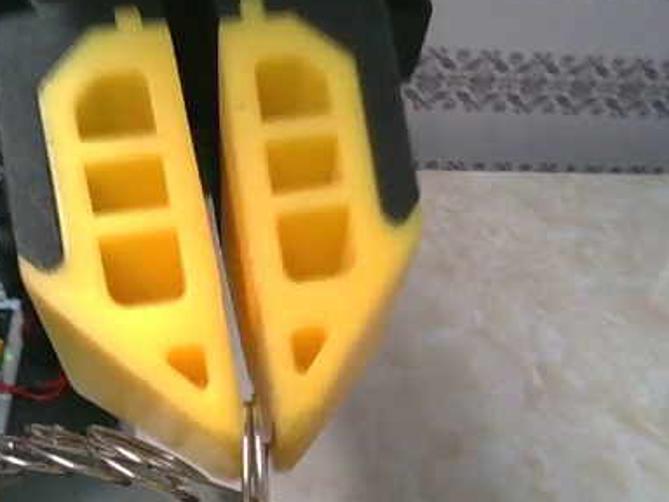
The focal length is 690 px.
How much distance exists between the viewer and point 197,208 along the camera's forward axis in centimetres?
9.3

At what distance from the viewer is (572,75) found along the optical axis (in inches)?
31.54

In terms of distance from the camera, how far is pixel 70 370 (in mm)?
100

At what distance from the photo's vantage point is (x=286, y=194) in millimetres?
96

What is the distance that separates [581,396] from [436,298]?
134 mm

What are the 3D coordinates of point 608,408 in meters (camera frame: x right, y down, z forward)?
(0.199, 0.116, 0.516)

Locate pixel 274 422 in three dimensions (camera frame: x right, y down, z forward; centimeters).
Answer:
(-0.8, 2.2, 8.8)

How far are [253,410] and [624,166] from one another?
2.943ft

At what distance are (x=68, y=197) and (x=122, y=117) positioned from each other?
18 mm

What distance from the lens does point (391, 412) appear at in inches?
18.83

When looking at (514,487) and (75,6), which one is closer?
(75,6)

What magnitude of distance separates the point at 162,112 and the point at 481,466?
0.41 m

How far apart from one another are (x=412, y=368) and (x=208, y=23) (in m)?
0.42

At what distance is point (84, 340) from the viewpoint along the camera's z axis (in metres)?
0.09

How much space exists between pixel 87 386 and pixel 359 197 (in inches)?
1.94

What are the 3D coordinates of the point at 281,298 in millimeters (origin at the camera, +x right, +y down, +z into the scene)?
(-7, 6, 91)

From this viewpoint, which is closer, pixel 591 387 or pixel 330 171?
pixel 330 171

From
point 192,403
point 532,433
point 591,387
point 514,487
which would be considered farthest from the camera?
point 591,387

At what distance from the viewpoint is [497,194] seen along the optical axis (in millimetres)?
734

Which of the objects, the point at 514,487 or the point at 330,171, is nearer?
the point at 330,171

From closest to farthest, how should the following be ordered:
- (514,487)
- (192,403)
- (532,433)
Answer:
(192,403)
(514,487)
(532,433)

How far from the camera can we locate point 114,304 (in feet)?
0.29

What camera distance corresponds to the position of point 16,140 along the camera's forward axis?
3.59 inches
